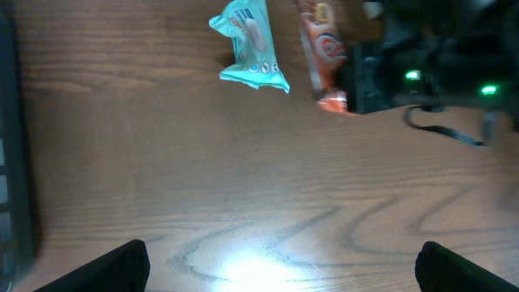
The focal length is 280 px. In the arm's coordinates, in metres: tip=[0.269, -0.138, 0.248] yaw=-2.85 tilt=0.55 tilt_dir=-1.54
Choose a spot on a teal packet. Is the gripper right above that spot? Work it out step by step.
Teal packet: at (242, 24)
Where the gripper would land: (247, 199)
Error right in the picture ~ -0.010 m
Error up in the picture ~ 0.198 m
Picture right, in the arm's axes = (cos(yaw), sin(yaw)) = (cos(-2.85), sin(-2.85)) = (-0.958, -0.287)
Picture up, in the arm's axes = (-sin(yaw), cos(yaw)) = (0.287, -0.958)
Move = error right * picture right + error up * picture up = -0.010 * (-0.958, -0.287) + 0.198 * (0.287, -0.958) = (0.066, -0.187) m
Goal = tip + move = (0.269, -0.138) + (0.066, -0.187) = (0.335, -0.325) m
Length of the move = sqrt(0.066**2 + (-0.187)**2) = 0.198 m
Lined up (within 0.02 m)? 0.198 >= 0.02, so no
